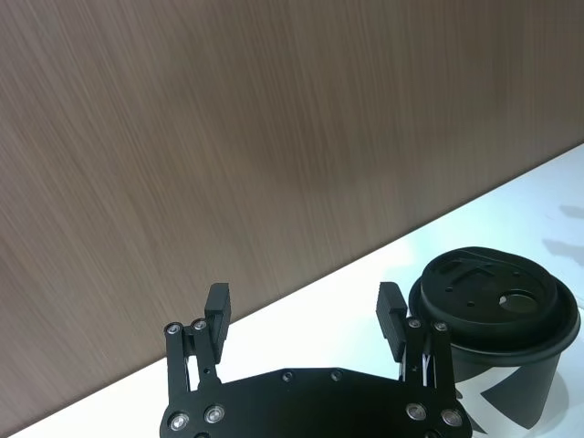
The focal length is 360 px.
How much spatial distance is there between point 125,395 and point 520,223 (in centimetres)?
49.3

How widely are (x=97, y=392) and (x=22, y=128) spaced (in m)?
0.273

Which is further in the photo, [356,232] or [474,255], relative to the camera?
[356,232]

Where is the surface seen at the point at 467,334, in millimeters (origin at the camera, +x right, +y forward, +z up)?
(95, 191, -61)

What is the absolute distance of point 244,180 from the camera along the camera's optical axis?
14.82 inches

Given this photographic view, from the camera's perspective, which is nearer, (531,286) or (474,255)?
(531,286)

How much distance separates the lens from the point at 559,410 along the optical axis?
0.787ft

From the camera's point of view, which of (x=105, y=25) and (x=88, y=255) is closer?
(x=105, y=25)

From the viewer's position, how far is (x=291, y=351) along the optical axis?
0.357 metres

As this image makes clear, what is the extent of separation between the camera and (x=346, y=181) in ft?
1.415

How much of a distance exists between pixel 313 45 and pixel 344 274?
0.865ft

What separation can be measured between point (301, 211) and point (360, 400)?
310mm

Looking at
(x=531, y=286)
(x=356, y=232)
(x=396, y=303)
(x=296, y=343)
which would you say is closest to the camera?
(x=396, y=303)

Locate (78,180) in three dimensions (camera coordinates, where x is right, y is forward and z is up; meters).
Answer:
(-0.186, 0.313, 0.036)

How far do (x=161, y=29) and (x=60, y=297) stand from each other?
0.854 feet

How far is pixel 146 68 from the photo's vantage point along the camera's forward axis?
1.013ft

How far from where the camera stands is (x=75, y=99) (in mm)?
294

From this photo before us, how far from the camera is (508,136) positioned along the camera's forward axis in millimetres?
530

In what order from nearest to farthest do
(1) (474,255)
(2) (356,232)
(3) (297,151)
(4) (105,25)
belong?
(1) (474,255), (4) (105,25), (3) (297,151), (2) (356,232)

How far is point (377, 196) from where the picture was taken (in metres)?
0.458

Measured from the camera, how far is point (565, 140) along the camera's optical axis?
0.587 meters

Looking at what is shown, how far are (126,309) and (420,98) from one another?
41.4cm

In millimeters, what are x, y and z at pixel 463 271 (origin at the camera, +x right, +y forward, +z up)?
(109, 226, -32)
